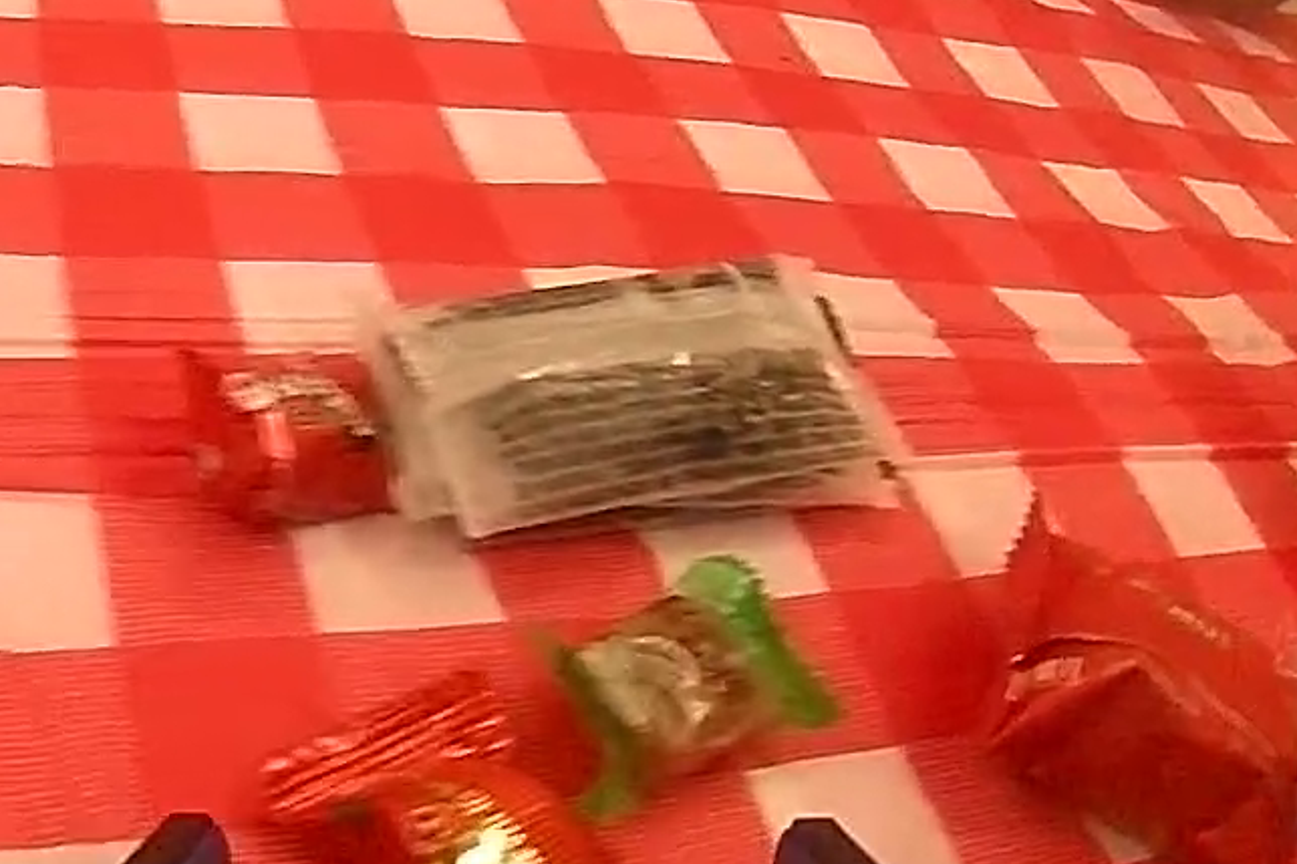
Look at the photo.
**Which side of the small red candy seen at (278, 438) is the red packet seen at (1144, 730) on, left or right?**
right

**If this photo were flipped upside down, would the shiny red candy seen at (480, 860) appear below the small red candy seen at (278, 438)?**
no

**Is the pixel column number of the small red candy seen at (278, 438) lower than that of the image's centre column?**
yes

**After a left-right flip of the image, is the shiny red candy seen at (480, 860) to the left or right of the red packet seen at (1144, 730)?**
right

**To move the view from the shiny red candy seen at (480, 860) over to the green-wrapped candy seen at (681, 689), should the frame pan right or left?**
right

